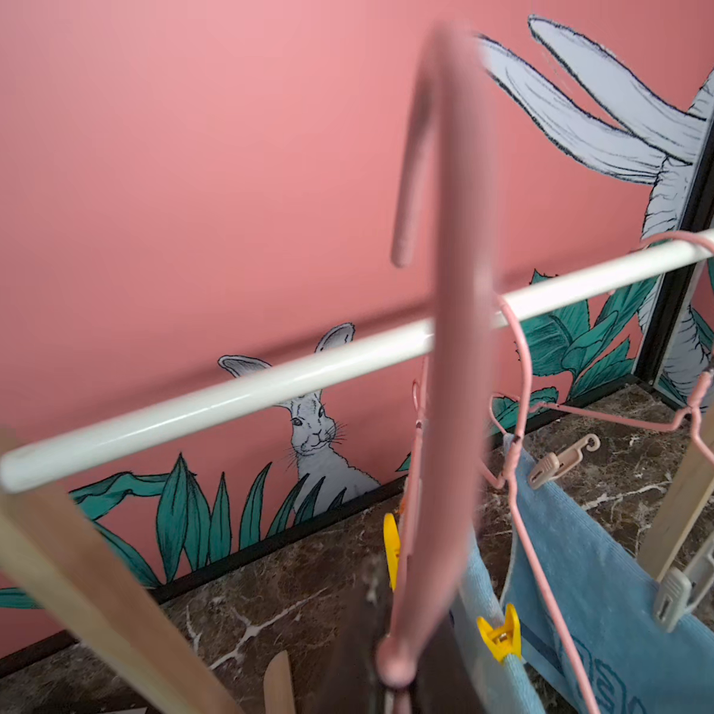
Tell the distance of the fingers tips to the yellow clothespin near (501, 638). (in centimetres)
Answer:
22
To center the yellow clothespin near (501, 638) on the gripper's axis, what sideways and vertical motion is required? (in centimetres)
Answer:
right by 7 and down by 18
